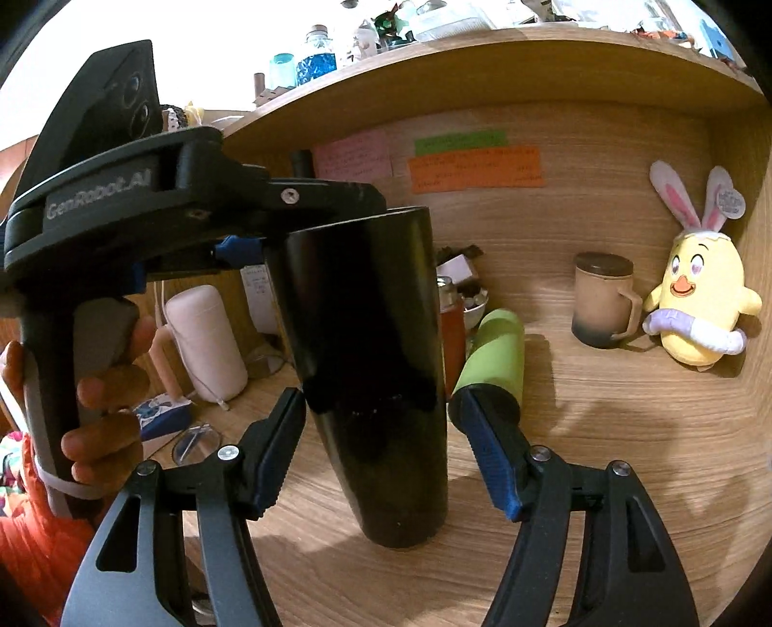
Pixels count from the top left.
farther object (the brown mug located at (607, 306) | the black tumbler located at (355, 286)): the brown mug
